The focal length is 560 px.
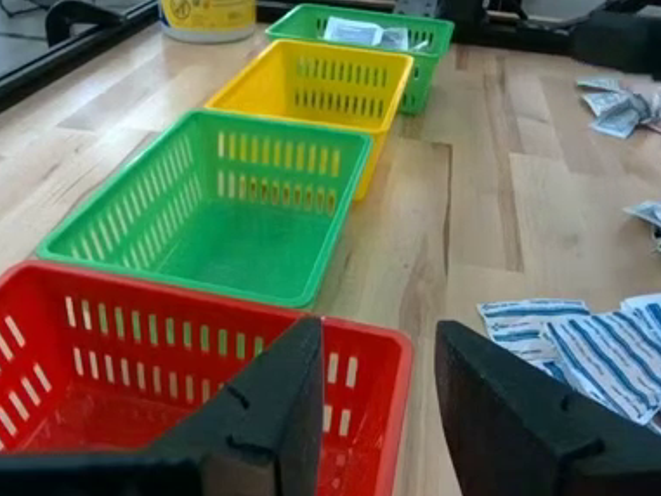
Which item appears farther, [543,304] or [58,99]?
[58,99]

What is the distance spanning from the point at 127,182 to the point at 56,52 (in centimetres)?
37.4

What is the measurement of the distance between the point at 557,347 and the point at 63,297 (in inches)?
9.27

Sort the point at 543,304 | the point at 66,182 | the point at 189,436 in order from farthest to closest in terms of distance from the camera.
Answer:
1. the point at 66,182
2. the point at 543,304
3. the point at 189,436

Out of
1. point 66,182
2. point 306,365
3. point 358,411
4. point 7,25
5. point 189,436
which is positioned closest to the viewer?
point 189,436

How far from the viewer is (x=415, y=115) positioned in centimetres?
52.4

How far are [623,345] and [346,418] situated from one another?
15.5 cm

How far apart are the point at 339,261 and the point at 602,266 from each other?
0.567 feet

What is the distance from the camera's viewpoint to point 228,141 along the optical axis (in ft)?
1.205

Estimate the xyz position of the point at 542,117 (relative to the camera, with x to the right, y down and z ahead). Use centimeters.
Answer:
(20.1, -12.5, 53.1)

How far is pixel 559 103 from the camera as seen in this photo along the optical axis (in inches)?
21.88

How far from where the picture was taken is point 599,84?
60.1cm

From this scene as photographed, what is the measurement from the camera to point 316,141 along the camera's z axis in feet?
1.156

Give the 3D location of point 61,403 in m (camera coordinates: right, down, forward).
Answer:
(-0.123, 0.071, 0.257)

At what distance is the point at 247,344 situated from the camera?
22.7 cm

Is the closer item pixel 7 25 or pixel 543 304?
pixel 543 304

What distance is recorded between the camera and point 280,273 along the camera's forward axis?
1.124 feet

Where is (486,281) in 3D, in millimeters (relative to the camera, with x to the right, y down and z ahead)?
(96, 21, 346)

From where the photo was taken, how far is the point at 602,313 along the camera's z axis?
0.327m

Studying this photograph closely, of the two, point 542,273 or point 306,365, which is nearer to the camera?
point 306,365

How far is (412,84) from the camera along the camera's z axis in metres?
0.514

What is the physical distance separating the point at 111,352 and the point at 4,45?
2.999 meters

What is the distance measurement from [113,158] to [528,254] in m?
0.326
